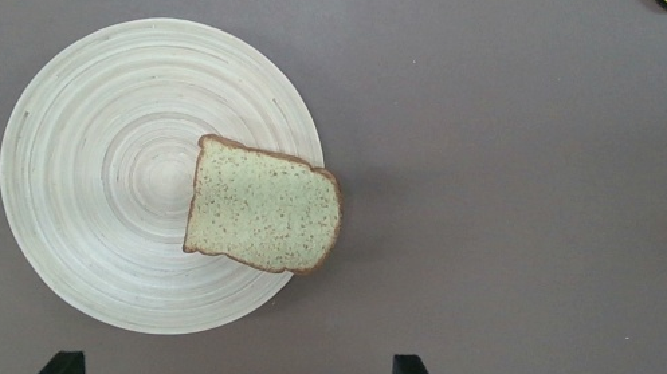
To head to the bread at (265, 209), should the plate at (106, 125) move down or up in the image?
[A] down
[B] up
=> [A] down
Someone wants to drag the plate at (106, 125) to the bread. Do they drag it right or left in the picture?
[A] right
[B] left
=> [A] right
